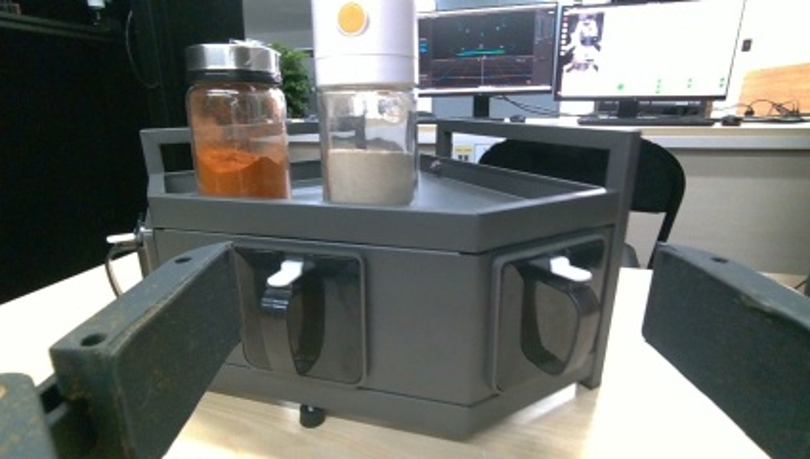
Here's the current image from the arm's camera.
the metal lid at 237,60 est. width: 0.9 in
the metal lid at 237,60 length estimate: 2.2 in
